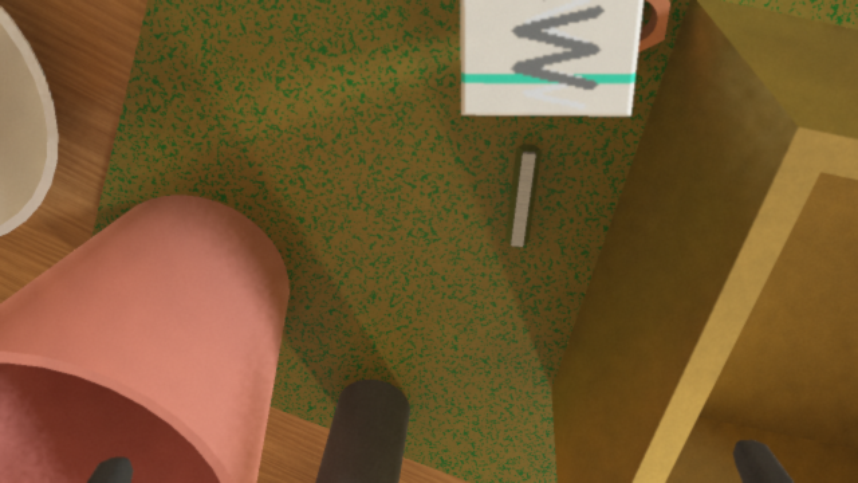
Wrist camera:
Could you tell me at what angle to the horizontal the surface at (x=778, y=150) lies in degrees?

~90°

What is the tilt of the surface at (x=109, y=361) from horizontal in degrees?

~82°

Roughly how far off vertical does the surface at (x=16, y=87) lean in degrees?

~73°

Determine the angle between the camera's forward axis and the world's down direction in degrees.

~31°

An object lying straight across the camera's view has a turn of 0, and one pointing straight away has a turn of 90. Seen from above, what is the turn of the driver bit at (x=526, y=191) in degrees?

~87°

